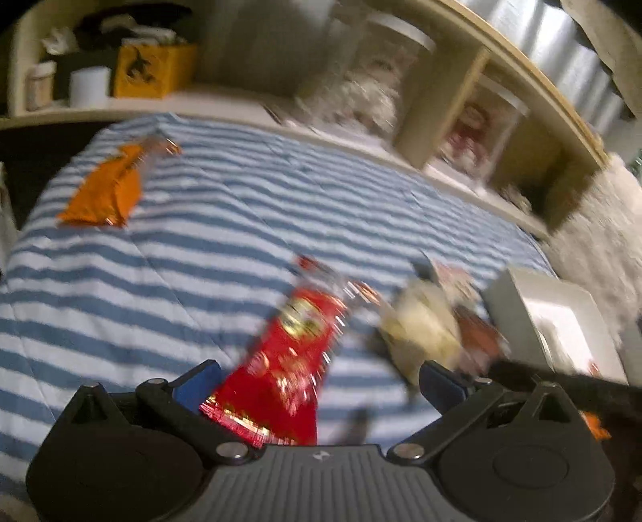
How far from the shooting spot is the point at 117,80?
0.292 meters

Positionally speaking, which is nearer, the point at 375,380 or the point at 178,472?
the point at 178,472

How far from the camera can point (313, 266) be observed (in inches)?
8.53

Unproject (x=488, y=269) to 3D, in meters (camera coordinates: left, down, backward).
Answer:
(-0.222, -0.031, -0.350)

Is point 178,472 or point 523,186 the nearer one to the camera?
point 178,472

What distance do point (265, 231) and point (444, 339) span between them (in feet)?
0.495

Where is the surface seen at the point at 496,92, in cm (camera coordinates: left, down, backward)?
(-30.2, -34.3, -35.9)

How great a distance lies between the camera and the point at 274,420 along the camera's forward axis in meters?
0.120

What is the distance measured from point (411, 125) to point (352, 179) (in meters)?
0.220

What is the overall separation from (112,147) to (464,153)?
0.555m

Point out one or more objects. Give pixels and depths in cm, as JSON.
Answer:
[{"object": "red packet", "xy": [289, 361], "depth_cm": 13.9}, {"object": "orange packet", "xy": [104, 193], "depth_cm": 16.0}, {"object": "striped bedspread", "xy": [241, 225], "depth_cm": 21.2}]

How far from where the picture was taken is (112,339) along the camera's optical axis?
125 mm

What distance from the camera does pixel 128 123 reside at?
27.5 centimetres

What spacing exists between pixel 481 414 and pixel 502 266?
1.246 ft

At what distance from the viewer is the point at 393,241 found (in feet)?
0.955

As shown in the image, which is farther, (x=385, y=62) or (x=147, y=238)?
(x=385, y=62)

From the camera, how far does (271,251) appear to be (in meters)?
0.211

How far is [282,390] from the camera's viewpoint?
0.424 ft
